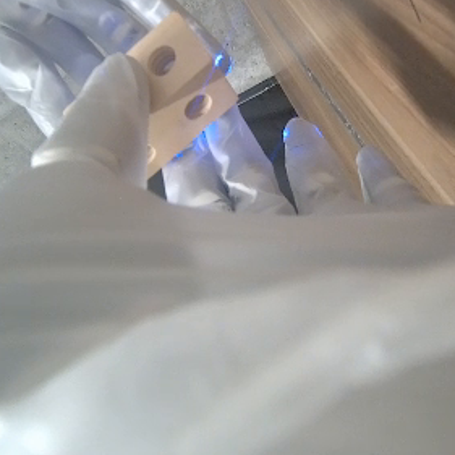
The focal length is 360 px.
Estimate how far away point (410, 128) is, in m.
0.239
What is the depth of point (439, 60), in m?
0.170
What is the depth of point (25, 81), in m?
0.175
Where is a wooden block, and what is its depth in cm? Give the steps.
Position in the image: (178, 122)
Edge pixels: (169, 105), (195, 136)
Span in pixels = sqrt((195 - 169)^2 + (136 - 105)^2) = 40 px
True span ≈ 1.7 cm
Depth = focal length * true span / span in pixels = 360 * 1.7 / 40 = 15.3 cm
